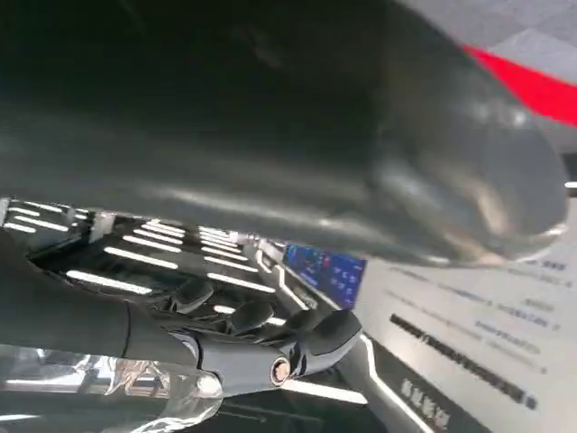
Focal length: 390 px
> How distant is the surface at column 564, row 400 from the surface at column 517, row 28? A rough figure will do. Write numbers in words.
Seven feet.
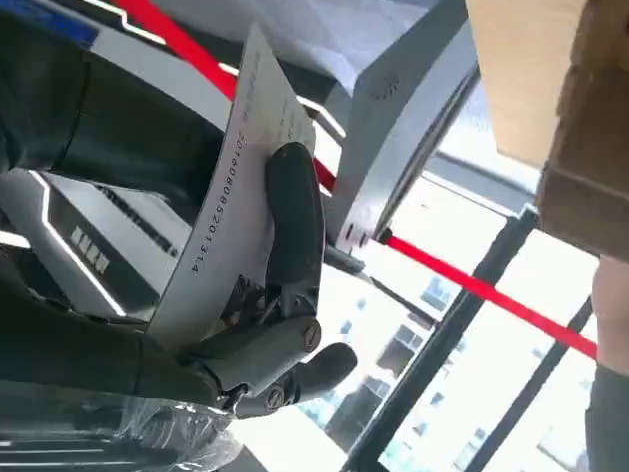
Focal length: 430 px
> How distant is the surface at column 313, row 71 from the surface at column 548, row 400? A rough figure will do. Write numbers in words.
Nine feet.
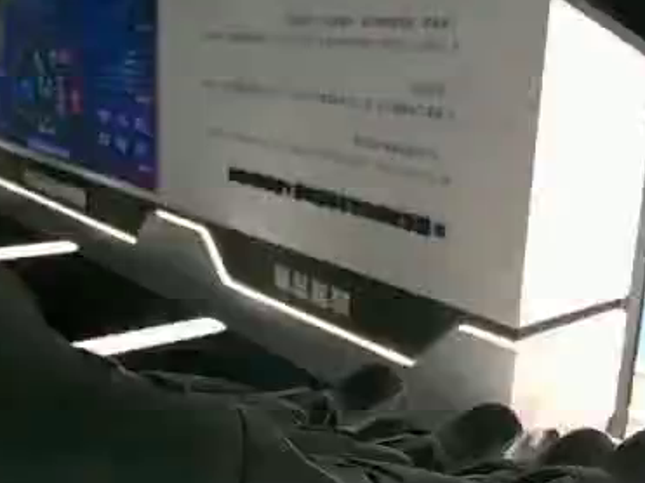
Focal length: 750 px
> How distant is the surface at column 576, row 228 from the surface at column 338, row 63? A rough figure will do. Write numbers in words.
Five feet.
